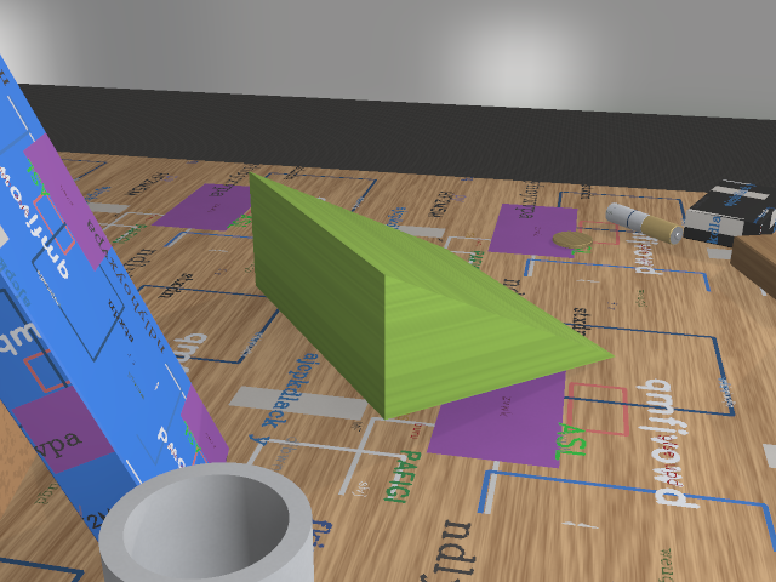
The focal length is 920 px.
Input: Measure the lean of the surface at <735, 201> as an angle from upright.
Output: 90 deg
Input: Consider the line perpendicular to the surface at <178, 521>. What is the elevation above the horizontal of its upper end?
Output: 0 deg
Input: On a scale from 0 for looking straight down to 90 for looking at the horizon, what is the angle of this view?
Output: 66 deg
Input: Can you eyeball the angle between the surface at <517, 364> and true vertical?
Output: 0 deg
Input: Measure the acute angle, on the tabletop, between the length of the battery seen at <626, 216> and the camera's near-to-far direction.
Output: 35 deg
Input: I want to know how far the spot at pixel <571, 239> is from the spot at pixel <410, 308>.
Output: 19 cm
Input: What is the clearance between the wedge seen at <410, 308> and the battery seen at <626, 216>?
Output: 10 cm
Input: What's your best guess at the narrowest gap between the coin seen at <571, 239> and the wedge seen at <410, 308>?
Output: 5 cm
